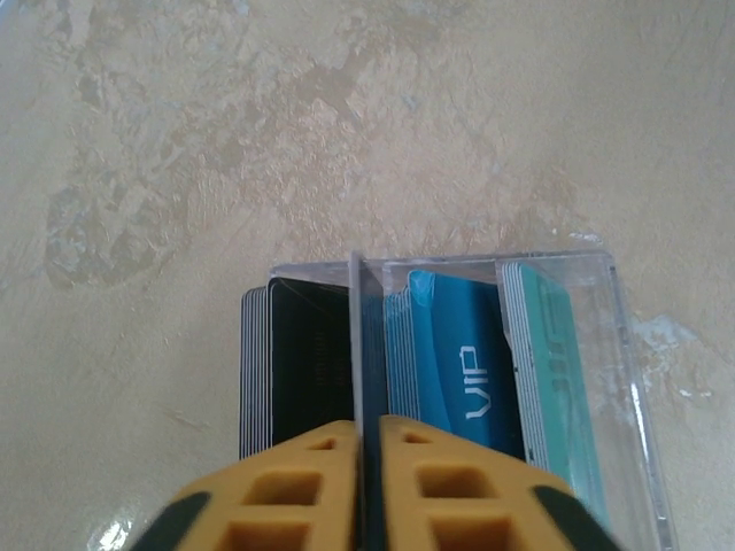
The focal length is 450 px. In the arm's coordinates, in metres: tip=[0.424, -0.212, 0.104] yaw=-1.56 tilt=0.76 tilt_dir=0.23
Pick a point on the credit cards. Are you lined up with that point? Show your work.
Credit cards: at (459, 366)
Where the gripper would land, going straight down: (366, 435)
Gap right in the image ~ 0.020 m
Gap up in the image ~ 0.017 m
Image right, in the arm's axes = (cos(yaw), sin(yaw)) = (cos(-1.56), sin(-1.56)) = (0.011, -1.000)
Image up, in the arm's axes = (-sin(yaw), cos(yaw)) = (1.000, 0.011)
Move = gap right * image right + gap up * image up = 0.020 * (0.011, -1.000) + 0.017 * (1.000, 0.011) = (0.017, -0.020) m
New position = tip + move = (0.424, -0.212) + (0.017, -0.020) = (0.441, -0.232) m
Length of the move = sqrt(0.017**2 + (-0.020)**2) = 0.026 m
Lined up (within 0.02 m)? 0.026 >= 0.02, so no
